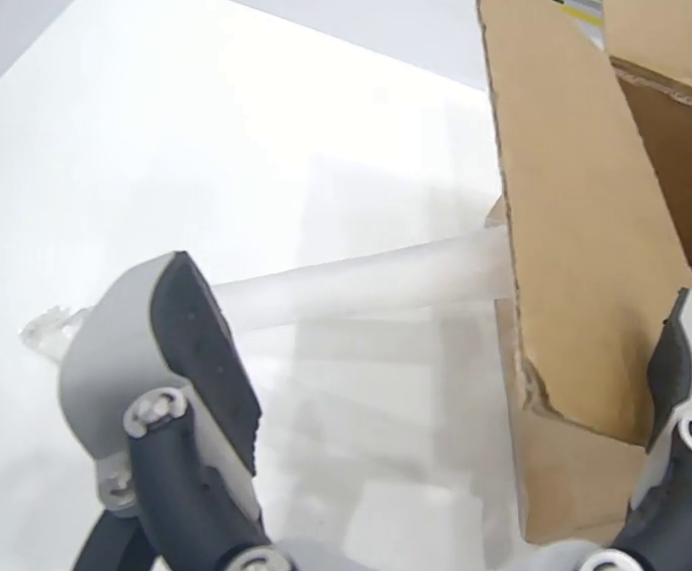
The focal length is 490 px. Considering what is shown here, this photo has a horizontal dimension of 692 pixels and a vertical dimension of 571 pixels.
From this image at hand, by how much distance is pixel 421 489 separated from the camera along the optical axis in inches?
10.66

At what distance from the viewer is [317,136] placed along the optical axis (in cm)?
39.9

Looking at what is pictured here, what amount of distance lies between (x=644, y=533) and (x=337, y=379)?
236mm

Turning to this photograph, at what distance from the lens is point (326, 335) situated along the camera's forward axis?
12.16 inches

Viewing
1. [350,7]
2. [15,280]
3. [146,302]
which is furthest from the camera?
[350,7]

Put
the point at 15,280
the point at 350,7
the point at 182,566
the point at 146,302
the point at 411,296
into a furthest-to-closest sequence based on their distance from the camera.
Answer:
the point at 350,7 > the point at 15,280 > the point at 411,296 > the point at 146,302 > the point at 182,566

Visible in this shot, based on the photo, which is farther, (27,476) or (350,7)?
(350,7)

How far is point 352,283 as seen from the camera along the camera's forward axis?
22.6 cm

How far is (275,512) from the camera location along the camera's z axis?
0.252m

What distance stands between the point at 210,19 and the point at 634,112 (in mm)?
366

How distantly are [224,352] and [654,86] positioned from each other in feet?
0.953

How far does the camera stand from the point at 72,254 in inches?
11.86

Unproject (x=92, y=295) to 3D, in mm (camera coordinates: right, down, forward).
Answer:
(-140, 5, 292)

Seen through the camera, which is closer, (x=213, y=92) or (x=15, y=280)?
(x=15, y=280)

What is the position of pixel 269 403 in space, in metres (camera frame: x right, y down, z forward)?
(-0.041, 0.065, 0.280)

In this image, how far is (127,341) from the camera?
9.2cm

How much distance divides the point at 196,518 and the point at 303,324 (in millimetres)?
233

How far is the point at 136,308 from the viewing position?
97 millimetres

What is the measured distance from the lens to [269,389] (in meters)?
0.284

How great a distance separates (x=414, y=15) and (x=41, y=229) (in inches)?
70.37

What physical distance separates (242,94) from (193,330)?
341mm

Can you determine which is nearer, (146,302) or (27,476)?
(146,302)

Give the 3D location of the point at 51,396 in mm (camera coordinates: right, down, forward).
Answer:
(-144, 54, 260)
